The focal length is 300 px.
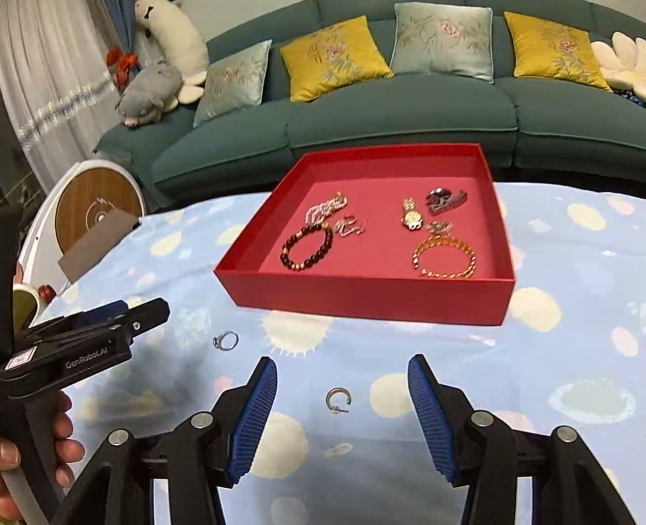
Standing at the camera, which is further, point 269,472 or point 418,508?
point 269,472

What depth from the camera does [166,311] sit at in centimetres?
19.7

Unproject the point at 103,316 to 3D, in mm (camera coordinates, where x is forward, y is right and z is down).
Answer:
(201, -185, 41)

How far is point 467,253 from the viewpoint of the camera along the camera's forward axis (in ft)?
0.838

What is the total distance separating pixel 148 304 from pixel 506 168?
1027mm

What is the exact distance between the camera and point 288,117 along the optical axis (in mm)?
943

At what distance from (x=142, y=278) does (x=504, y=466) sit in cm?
45.8

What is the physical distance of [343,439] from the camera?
0.167 meters

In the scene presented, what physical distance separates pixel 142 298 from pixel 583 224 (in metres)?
0.545

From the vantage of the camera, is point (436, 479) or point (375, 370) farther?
point (375, 370)

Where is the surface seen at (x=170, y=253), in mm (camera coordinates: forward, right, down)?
(412, -229, -16)

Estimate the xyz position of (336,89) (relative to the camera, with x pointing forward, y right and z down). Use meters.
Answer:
(1.041, 0.042, -0.678)

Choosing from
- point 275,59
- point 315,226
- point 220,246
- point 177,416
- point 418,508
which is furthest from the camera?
point 275,59

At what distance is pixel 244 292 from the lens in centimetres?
26.2

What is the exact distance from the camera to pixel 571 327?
0.550 ft

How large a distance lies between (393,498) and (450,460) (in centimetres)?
10.9

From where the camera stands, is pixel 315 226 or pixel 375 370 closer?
pixel 375 370

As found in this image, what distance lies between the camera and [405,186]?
1.214ft

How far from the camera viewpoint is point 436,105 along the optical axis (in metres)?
0.730

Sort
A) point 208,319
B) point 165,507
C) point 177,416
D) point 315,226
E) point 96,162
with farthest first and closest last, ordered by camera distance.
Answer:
1. point 96,162
2. point 315,226
3. point 208,319
4. point 177,416
5. point 165,507

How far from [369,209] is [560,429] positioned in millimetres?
315

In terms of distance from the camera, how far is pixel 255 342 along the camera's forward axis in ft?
0.811

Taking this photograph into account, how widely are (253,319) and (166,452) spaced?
0.207 meters
